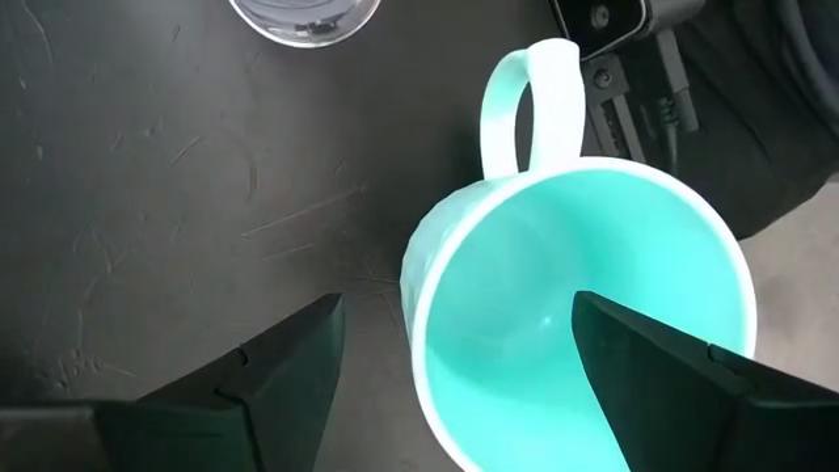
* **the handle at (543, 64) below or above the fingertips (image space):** above
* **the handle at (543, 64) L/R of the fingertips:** right
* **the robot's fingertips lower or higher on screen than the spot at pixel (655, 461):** higher
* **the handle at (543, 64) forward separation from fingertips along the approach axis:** 22 millimeters
